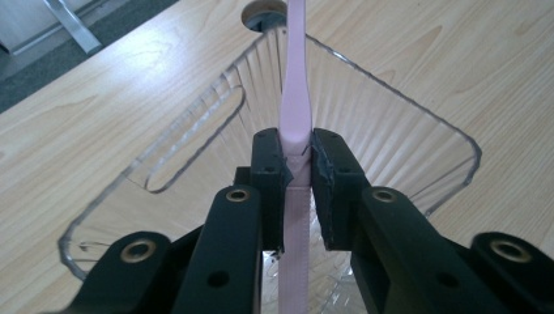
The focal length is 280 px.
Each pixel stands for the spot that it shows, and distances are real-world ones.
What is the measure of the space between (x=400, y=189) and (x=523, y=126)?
0.11 meters

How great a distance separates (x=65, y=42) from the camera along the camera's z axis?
112.1 cm

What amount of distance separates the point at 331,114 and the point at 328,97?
0.65 inches

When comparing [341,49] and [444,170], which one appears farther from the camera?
[341,49]

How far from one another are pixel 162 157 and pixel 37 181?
0.10m

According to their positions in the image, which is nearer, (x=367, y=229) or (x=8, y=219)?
(x=367, y=229)

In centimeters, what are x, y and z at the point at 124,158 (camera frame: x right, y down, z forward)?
(-12.0, 0.1, 22.3)

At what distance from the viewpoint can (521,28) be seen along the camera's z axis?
25.4 cm

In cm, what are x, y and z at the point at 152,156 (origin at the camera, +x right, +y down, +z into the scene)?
(-9.8, -0.1, 22.3)

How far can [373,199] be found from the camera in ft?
0.25

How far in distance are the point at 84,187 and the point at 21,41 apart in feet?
4.47

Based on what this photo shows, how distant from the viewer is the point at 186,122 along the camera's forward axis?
0.23 metres

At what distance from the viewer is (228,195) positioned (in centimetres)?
7.7

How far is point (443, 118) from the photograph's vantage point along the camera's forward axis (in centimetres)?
22.1

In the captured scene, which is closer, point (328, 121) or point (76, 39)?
point (328, 121)

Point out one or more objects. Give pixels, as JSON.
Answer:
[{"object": "clear ribbed plastic holder", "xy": [420, 149]}]

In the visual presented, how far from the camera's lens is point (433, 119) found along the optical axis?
221 millimetres

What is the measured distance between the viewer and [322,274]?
0.18 m
